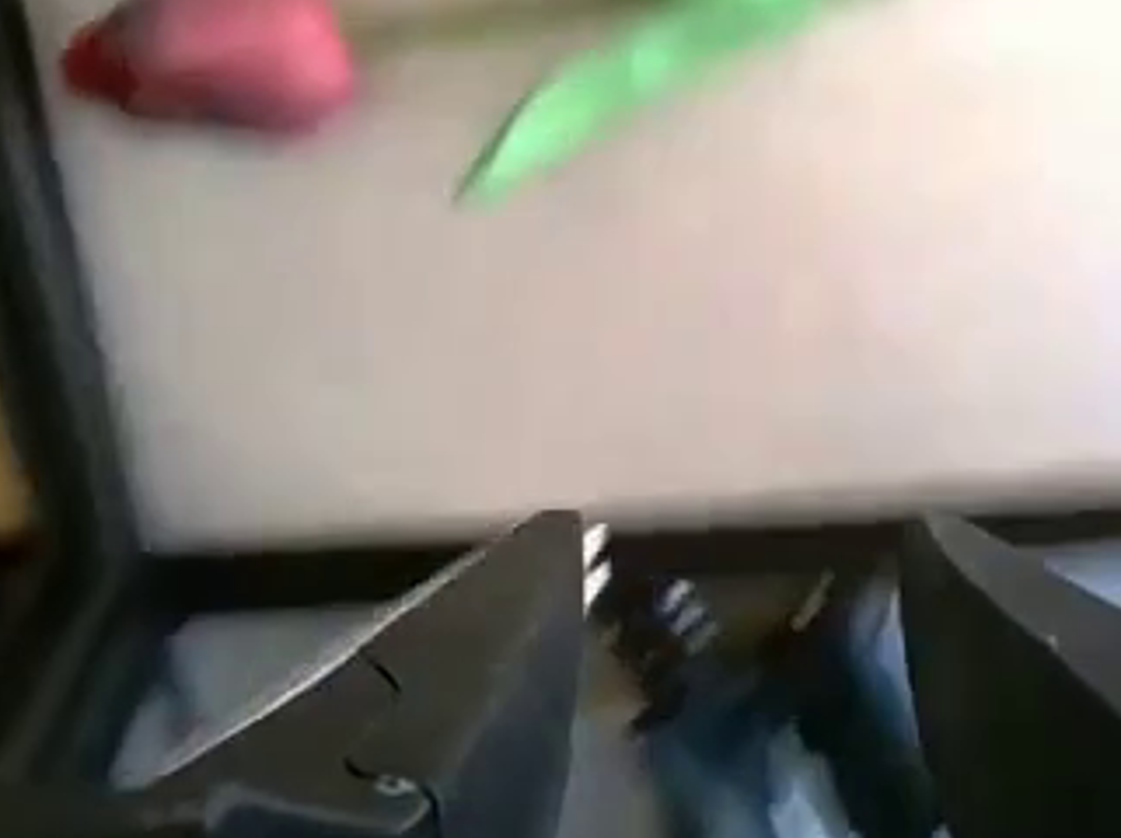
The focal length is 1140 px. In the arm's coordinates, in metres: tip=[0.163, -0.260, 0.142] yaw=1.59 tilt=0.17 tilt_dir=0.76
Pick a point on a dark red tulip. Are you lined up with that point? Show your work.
Dark red tulip: at (225, 47)
Spot straight below the gripper: (580, 136)
Gap right in the image ≈ -0.065 m
Gap up in the image ≈ 0.024 m
Image right, in the arm's axes = (cos(yaw), sin(yaw)) = (cos(1.59), sin(1.59)) = (-0.019, 1.000)
Image up, in the arm's axes = (-sin(yaw), cos(yaw)) = (-1.000, -0.019)
Move = gap right × image right + gap up × image up = -0.065 × (-0.019, 1.000) + 0.024 × (-1.000, -0.019) = (-0.023, -0.065) m
Target = tip + move = (0.163, -0.260) + (-0.023, -0.065) = (0.140, -0.325) m
Distance to move = √((-0.023)² + (-0.065)²) = 0.069 m
Lined up (within 0.02 m)? 0.069 ≥ 0.02, so no
